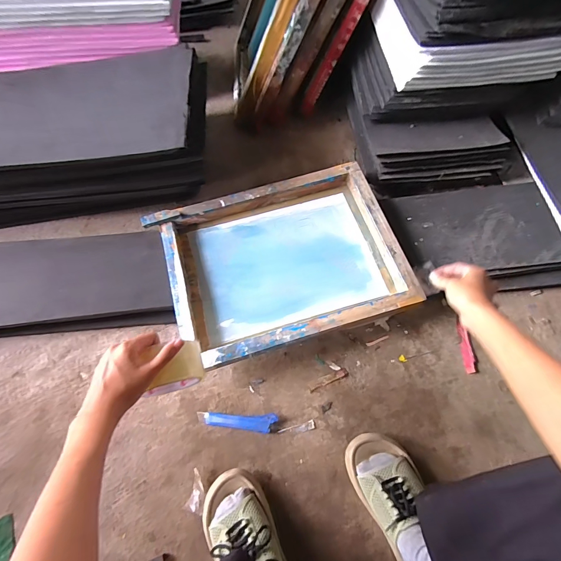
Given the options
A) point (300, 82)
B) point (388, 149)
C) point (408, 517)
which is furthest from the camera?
point (300, 82)

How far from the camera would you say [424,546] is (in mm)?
441

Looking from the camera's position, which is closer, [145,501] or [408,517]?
[408,517]

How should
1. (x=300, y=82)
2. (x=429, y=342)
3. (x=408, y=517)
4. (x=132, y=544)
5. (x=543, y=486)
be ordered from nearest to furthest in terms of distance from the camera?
(x=543, y=486), (x=408, y=517), (x=132, y=544), (x=429, y=342), (x=300, y=82)

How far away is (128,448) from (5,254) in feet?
1.65

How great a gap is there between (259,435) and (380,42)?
2.841ft

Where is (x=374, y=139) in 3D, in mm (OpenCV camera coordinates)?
(213, -319, 762)

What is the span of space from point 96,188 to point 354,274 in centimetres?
62.4

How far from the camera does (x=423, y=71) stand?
60.2 cm

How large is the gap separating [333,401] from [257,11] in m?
1.10

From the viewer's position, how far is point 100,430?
1.068 feet

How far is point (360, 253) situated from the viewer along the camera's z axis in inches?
27.82

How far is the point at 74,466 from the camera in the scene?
290 millimetres

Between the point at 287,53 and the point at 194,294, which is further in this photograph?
the point at 287,53

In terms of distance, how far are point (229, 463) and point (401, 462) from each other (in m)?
0.29

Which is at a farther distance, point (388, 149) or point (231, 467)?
point (388, 149)

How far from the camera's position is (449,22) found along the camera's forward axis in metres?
0.54

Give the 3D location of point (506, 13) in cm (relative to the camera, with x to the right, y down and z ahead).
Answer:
(35.9, -42.5, 53.4)

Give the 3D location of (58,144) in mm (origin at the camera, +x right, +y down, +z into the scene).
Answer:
(-423, -259, 641)

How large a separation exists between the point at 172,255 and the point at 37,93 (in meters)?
0.44

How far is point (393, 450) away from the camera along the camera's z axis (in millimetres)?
562

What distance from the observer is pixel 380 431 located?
0.61 meters

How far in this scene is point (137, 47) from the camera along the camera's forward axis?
844mm
